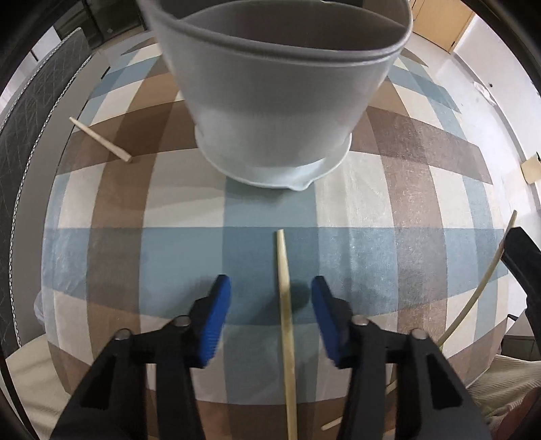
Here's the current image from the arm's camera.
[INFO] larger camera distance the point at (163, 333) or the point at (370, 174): the point at (370, 174)
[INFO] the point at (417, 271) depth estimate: 0.13 metres
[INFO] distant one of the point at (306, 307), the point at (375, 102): the point at (375, 102)
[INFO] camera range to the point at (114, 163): 0.14 metres
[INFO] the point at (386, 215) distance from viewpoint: 0.14 metres
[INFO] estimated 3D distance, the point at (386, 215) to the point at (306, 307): 0.09 metres
